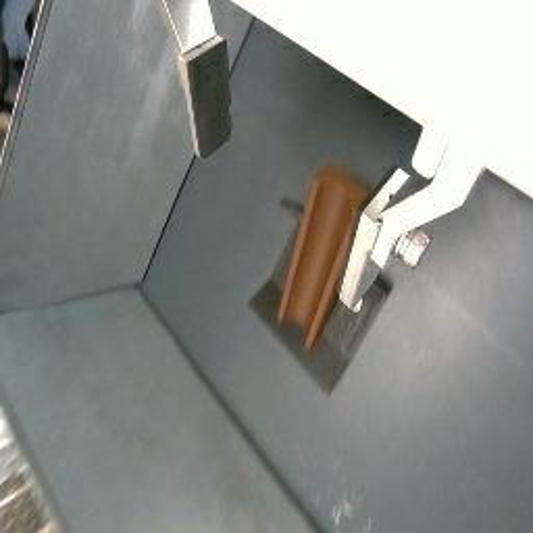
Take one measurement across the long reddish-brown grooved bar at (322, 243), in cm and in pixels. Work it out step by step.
Actual size ≈ 15.5 cm
Edges: (297, 325), (344, 172)
Size in the image = √((344 - 297)² + (325 - 172)²) = 160 px
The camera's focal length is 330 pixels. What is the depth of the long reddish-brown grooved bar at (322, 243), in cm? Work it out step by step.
Depth = focal length × actual size / size in the image = 330 × 15.5 / 160 = 32.0 cm
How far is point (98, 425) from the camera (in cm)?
41.8
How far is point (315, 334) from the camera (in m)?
0.34
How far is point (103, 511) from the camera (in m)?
0.38
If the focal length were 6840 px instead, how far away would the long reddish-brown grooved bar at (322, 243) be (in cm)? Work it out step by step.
Depth = focal length × actual size / size in the image = 6840 × 15.5 / 160 = 662.6 cm
